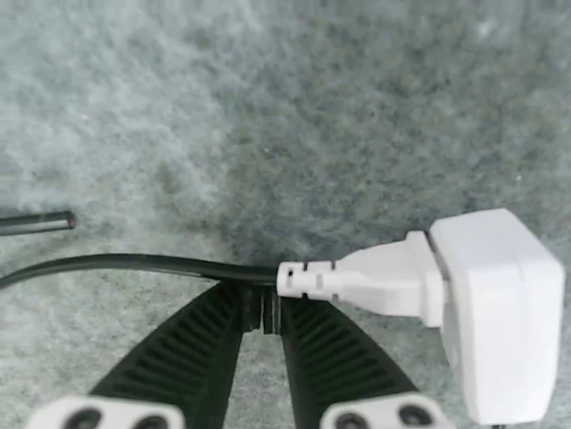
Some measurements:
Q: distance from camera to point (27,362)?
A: approx. 137 millimeters
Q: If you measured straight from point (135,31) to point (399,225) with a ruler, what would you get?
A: approx. 80 millimeters
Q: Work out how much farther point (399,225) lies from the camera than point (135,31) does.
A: approx. 20 millimeters
